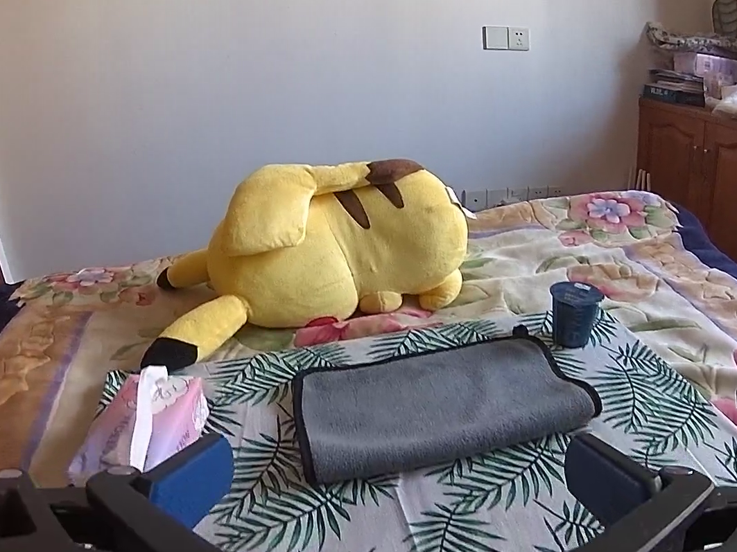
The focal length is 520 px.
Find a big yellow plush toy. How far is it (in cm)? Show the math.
Position in the image: (307, 244)
Endpoints: (274, 165), (310, 320)
Span in the image = √((310 − 274)² + (320 − 165)²) = 159 px
Actual span ≈ 22.8 cm
Depth = focal length × actual span / span in the image = 520 × 22.8 / 159 = 74.6 cm
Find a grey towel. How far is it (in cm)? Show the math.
Position in the image: (411, 413)
Endpoints: (297, 430), (584, 383)
Span in the image = √((584 − 297)² + (430 − 383)²) = 291 px
Actual span ≈ 29.5 cm
Depth = focal length × actual span / span in the image = 520 × 29.5 / 291 = 52.7 cm
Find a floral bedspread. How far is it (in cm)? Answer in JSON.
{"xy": [25, 413], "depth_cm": 50.9}
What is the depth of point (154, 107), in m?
1.439
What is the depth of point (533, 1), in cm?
152.4
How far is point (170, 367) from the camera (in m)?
0.591
